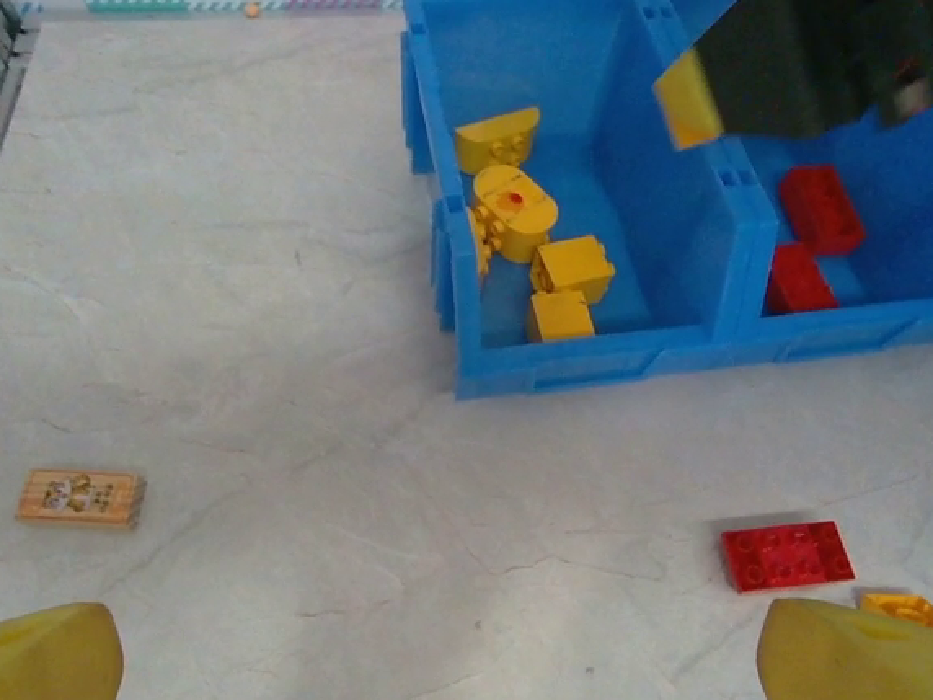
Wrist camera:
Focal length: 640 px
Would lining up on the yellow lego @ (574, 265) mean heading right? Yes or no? Yes.
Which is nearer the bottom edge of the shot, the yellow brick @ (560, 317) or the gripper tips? The gripper tips are closer to the bottom edge than the yellow brick @ (560, 317).
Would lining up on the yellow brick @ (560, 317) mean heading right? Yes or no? Yes.
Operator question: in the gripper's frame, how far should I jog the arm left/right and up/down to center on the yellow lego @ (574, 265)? Aligning the claw with the yellow lego @ (574, 265) in the tool frame takes 8.8 cm to the right and 3.0 cm down.
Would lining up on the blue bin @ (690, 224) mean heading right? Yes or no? Yes.
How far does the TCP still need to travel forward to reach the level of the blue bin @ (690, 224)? 29.2 cm more.
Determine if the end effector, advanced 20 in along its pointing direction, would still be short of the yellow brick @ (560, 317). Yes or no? No.
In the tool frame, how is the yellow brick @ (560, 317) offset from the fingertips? The gripper should go 7.5 cm to the right, 5.3 cm down and 29.0 cm forward.
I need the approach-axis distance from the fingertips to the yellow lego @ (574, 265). The yellow lego @ (574, 265): 32.1 cm.
